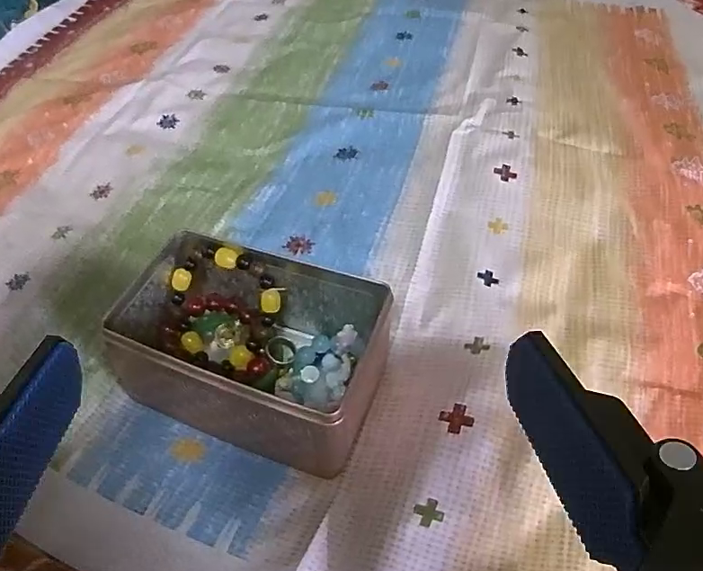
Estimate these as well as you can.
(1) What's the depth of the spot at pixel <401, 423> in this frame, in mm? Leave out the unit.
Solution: 312
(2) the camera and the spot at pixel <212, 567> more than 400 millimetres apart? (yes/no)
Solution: no
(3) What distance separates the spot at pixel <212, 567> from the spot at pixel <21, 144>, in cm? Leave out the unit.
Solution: 47.1
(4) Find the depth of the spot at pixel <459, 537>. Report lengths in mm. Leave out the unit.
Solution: 263
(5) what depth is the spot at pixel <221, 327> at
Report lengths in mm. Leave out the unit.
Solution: 348
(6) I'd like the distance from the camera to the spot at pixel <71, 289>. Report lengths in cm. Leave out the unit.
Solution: 36.9
